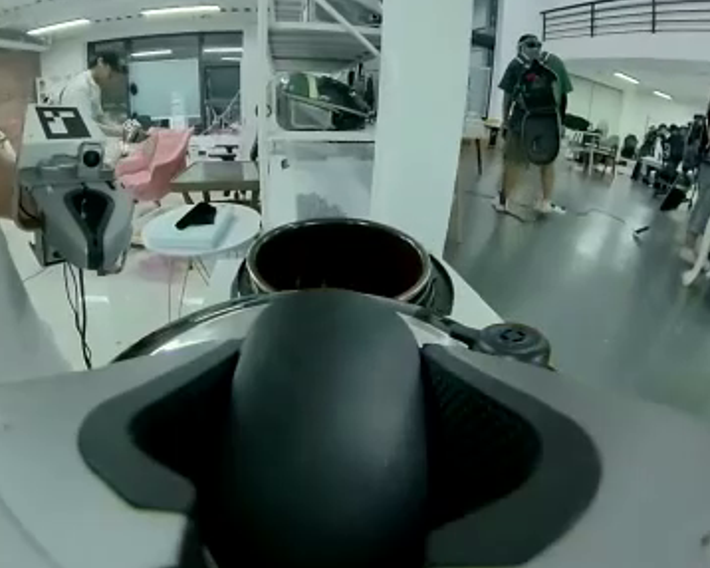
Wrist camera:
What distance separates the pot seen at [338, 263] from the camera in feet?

1.5

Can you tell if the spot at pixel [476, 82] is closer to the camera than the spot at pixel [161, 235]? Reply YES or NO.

NO

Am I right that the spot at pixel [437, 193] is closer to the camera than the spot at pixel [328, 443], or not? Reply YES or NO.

NO

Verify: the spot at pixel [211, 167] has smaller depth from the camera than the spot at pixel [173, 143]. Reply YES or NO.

YES

